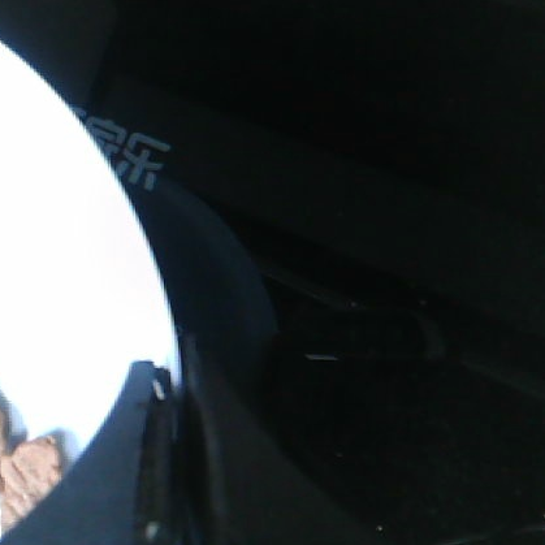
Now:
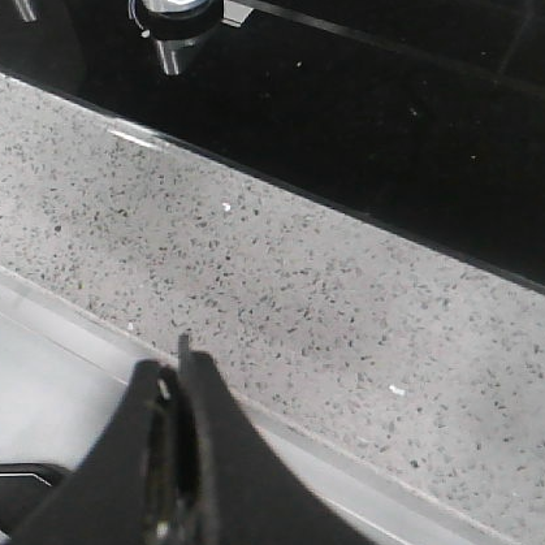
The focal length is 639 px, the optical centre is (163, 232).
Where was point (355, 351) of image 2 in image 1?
out of view
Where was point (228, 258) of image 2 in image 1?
out of view
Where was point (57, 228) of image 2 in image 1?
out of view
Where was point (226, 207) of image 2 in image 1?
out of view
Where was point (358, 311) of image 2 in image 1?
out of view
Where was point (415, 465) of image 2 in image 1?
out of view
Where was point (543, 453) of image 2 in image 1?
out of view
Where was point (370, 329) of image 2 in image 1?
out of view
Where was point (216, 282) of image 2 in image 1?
out of view
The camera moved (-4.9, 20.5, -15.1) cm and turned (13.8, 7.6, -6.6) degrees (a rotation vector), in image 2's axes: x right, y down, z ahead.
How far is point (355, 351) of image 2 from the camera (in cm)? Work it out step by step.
Same point in image 1: out of view, so can't triangulate
Depth by eye ≈ 23.9 cm
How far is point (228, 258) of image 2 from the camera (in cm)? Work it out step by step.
Same point in image 1: out of view, so can't triangulate
Depth by eye ≈ 26.2 cm
